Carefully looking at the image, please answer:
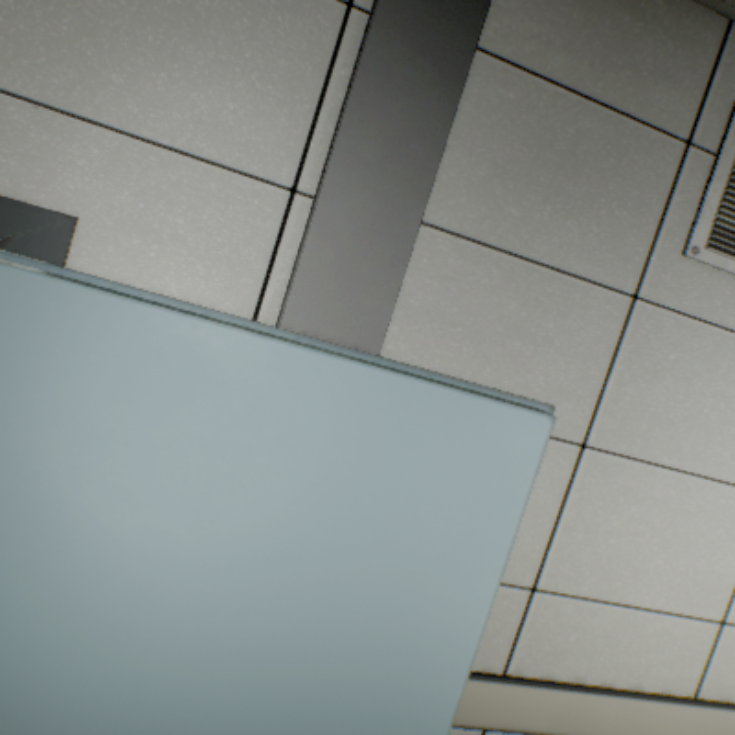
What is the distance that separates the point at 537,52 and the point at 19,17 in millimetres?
1332

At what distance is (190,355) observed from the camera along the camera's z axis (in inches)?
52.7

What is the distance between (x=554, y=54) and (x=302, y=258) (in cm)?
92

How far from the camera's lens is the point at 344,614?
160cm

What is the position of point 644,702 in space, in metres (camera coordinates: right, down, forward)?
(0.90, 1.11, 2.28)

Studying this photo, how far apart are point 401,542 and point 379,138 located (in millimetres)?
1044

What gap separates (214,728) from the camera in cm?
157

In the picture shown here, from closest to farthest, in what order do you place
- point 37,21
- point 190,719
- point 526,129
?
point 37,21 < point 190,719 < point 526,129

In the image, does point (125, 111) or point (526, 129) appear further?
point (526, 129)

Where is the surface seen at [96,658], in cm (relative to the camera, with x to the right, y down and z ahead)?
(-67, 70, 144)

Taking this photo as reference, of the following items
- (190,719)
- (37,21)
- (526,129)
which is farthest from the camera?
(526,129)

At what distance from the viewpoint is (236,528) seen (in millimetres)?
1464

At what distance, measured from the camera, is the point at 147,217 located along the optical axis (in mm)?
1353

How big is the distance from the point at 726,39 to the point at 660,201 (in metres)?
0.51

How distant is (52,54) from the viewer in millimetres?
1188

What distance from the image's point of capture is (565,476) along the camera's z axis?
1997 millimetres

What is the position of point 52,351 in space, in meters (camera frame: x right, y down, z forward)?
(-0.71, -0.03, 1.25)

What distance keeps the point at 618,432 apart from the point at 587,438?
0.11 meters

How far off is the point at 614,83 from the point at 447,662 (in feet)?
5.50

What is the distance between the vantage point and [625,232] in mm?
1862

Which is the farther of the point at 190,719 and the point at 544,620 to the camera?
the point at 544,620

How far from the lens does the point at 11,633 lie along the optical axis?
4.48 feet

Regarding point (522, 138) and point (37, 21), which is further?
point (522, 138)
